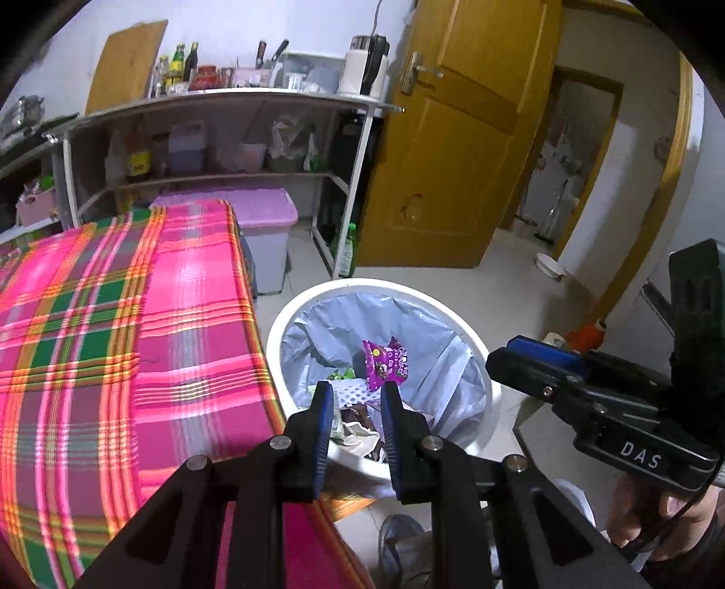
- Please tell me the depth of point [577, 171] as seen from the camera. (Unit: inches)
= 91.1
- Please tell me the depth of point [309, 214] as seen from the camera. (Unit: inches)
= 53.6
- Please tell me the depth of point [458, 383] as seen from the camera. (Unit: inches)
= 12.3
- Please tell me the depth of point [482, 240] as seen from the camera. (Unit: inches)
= 56.7
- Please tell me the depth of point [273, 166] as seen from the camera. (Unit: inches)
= 37.7
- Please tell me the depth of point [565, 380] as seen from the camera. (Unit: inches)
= 3.9
